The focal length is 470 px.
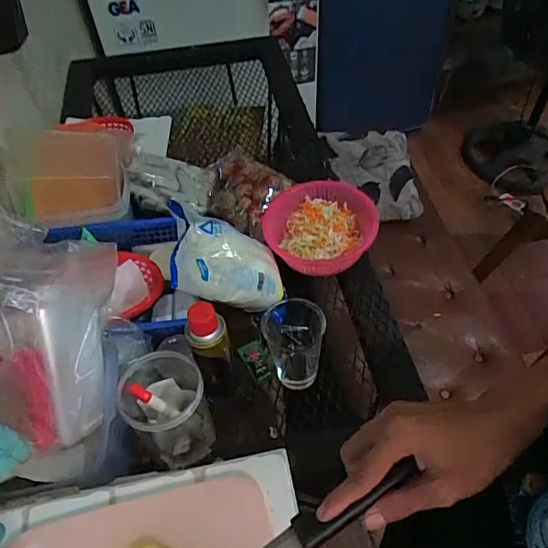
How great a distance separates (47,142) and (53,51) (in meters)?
0.531

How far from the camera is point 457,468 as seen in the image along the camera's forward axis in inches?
12.78

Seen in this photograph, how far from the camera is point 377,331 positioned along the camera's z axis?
739 mm

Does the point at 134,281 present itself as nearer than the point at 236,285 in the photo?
No

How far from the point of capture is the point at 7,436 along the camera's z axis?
1.393 feet

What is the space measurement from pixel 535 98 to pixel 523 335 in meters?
1.098

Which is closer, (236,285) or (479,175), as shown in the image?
(236,285)

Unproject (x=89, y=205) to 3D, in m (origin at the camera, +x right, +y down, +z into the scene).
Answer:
(-0.303, -0.112, 0.776)

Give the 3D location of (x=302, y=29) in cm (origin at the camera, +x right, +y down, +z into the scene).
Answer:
(9.6, -82.5, 158.9)

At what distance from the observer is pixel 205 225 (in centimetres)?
71.0

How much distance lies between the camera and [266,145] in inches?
43.50

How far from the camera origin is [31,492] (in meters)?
0.461

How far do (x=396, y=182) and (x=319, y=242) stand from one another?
620 mm

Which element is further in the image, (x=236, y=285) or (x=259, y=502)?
(x=236, y=285)

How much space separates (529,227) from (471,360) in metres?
0.559

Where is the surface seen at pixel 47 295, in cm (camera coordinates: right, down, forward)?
(-24.8, 2.4, 51.6)

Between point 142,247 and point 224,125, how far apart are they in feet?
1.400

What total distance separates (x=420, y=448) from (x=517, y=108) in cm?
225.1

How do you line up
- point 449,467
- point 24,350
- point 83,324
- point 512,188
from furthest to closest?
point 512,188 > point 83,324 > point 24,350 > point 449,467

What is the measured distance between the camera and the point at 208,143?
1.060 m

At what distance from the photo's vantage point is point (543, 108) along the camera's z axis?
2066 mm

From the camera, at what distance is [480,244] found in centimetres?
186.4

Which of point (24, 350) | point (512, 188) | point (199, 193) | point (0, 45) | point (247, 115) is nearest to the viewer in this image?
point (24, 350)
